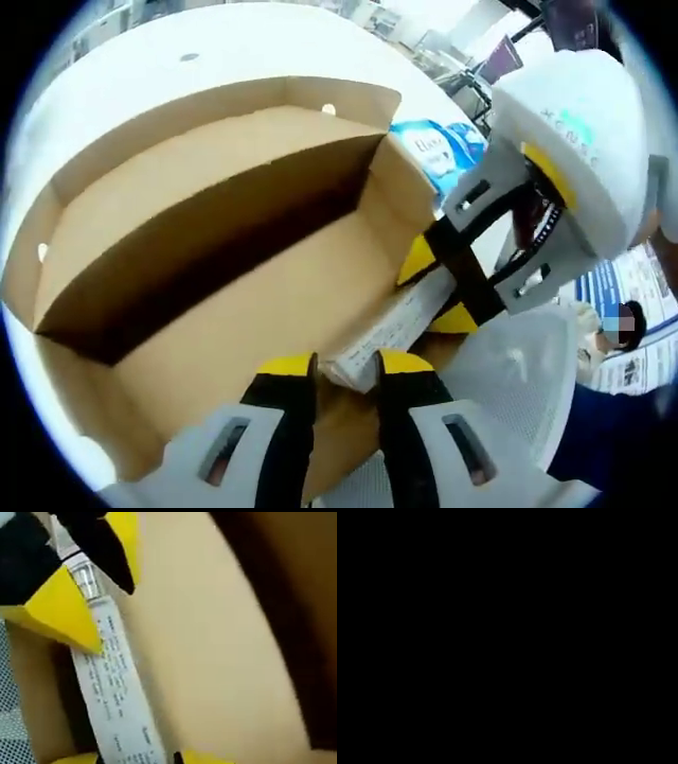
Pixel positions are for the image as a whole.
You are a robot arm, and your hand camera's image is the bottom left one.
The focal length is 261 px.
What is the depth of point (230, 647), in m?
0.162
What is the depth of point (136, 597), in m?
0.187
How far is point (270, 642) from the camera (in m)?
0.154
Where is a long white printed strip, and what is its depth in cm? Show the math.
Location: (118, 707)
Opposite edges: (79, 687), (136, 668)
Size in the image = √((136 − 79)² + (687 − 668)²) = 60 px
Physical size ≈ 2.7 cm
Depth = focal length × physical size ÷ size in the image = 261 × 2.7 ÷ 60 = 11.7 cm
